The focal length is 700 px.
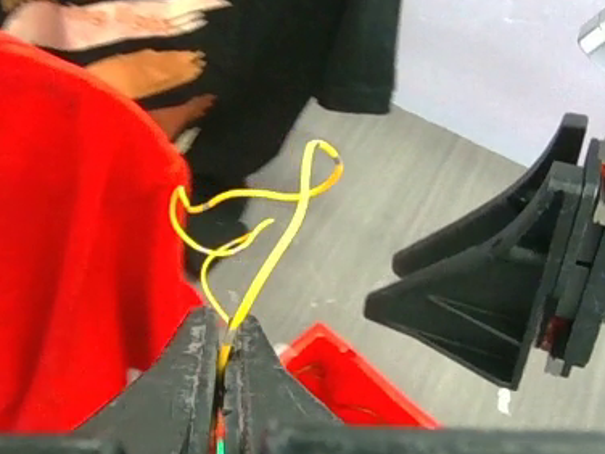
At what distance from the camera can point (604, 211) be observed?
275 millimetres

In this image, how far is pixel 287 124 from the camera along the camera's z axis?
59.3cm

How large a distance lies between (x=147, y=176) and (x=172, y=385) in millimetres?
145

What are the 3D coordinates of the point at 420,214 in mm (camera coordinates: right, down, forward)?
(117, -12, 720)

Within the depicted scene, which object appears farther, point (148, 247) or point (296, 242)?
point (296, 242)

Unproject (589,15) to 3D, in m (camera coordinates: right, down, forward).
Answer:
(0.266, -0.198, 0.684)

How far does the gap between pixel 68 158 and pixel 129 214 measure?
0.033 meters

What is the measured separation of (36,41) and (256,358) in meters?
0.470

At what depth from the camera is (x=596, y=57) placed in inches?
10.93

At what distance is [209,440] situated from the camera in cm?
9.2

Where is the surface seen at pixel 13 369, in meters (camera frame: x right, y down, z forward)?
(-0.148, 0.073, 0.341)

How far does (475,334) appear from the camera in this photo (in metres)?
0.329

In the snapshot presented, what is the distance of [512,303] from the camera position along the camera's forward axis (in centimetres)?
31.4

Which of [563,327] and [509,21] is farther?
[509,21]

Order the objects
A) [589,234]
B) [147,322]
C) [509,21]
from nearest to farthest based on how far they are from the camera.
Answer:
1. [589,234]
2. [147,322]
3. [509,21]

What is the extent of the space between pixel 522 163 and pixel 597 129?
9.1 centimetres

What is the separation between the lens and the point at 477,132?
819 millimetres

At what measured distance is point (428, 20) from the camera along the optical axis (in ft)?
2.486

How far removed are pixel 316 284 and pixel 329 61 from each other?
21.4 centimetres

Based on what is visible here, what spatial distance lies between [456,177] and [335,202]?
0.142 meters

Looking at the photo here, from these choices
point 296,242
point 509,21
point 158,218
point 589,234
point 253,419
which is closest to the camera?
point 253,419

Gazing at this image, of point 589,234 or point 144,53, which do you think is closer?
point 589,234

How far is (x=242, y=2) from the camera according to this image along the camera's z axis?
0.506 meters
